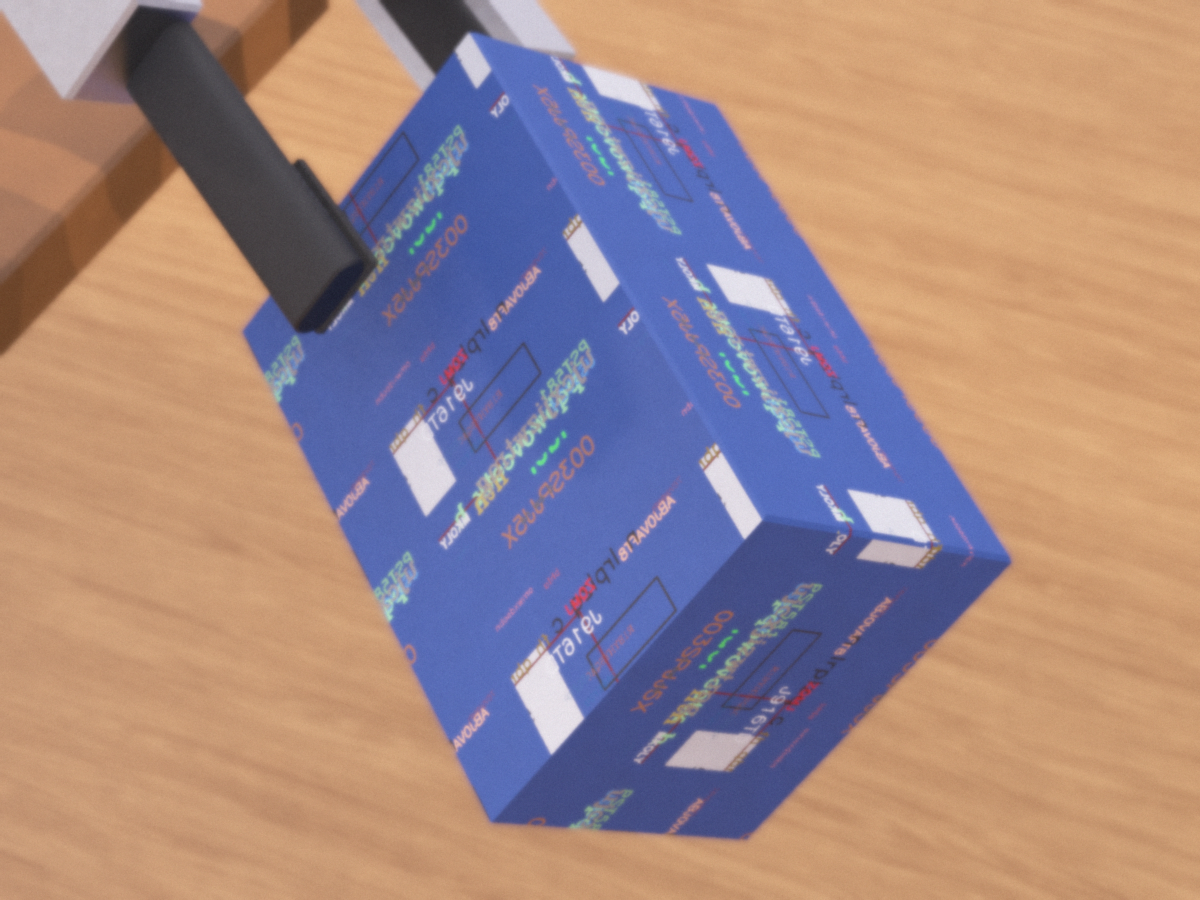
Estimate how far from the lens the spot at (694, 823) is. (in inches) Answer in JSON.

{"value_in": 23.9}

Which has the lower depth value, the spot at (737, 846) or the box seen at (619, 455)? Answer in JSON.

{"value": "box seen at (619, 455)"}

Distance from camera: which is greater, the spot at (186, 397) or the spot at (595, 716)? Answer in JSON.

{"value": "spot at (186, 397)"}

